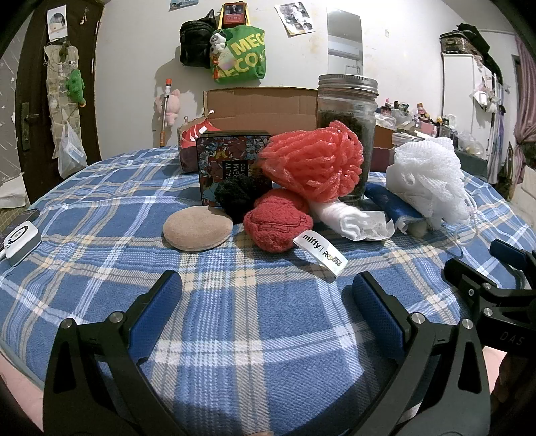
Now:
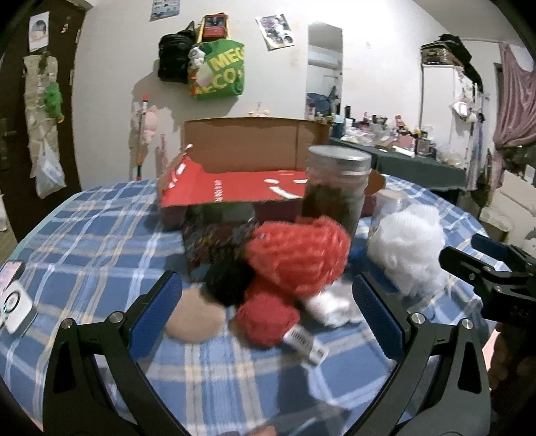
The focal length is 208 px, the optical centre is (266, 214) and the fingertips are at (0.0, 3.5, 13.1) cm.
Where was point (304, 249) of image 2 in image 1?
[314, 143]
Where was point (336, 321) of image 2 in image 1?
[354, 234]
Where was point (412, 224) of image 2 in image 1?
[427, 145]
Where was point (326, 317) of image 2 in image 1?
[342, 221]
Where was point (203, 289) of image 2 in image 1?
[213, 206]
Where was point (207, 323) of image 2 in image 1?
[210, 230]
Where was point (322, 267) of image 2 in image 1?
[334, 162]
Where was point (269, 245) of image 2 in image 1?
[279, 147]
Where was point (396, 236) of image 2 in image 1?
[412, 157]
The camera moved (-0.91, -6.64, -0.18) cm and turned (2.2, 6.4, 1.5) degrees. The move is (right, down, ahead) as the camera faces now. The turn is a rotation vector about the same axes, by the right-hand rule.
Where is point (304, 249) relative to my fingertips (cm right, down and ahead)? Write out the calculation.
In image 1: (314, 143)
Lens distortion: small
With the camera's turn undone = (314, 143) rotated by (-2.2, -6.4, -1.5) degrees = (288, 152)
Disparity in y = 152 - 249 = -97 px
Pixels from centre = 152 - 214 = -62 px
Depth = (focal length · move down - pixels from centre · move ahead) / disparity = (208 · (-6.64) - (-62) · (-0.18)) / (-97) = (-1381.12 - 11.16) / (-97) = -1392.28 / (-97) = 14.4 cm
Right of the camera = (x - centre x) · depth / focal length = (304 - 266) · 14.4 / 208 = 2.6 cm
Down from the camera = (y - centre y) · depth / focal length = (249 - 214) · 14.4 / 208 = 2.4 cm
Offset = (right, down, depth) - fingertips = (2.6, 2.4, 14.4) - (0.0, 3.5, 13.1) = (2.6, -1.1, 1.3) cm
Would closing now pinch that exact spot? maybe
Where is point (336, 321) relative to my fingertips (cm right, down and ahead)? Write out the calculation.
In image 1: (354, 234)
Lens distortion: too large to triangulate
Estimated depth ≈ 13.8 cm
Right of the camera ≈ 5.5 cm
Down from the camera ≈ 8.3 cm
Offset = (right, down, depth) - fingertips = (5.5, 8.3, 13.8) - (0.0, 3.5, 13.1) = (5.5, 4.8, 0.7) cm
Would closing now pinch that exact spot? no
